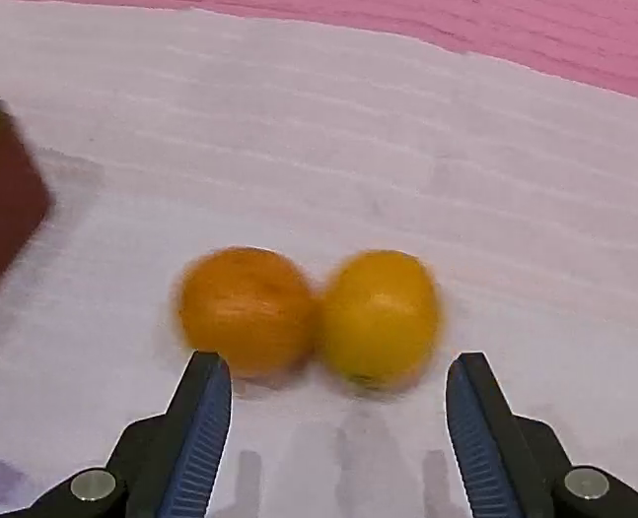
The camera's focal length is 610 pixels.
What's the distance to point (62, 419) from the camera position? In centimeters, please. Approximately 18 cm.
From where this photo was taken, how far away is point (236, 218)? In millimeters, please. 223 mm.
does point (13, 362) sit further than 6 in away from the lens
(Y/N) Y
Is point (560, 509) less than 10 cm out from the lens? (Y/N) Y
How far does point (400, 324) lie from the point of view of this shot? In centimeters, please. Depth: 16 cm.
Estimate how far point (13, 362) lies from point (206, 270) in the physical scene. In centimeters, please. Estimated: 8 cm.
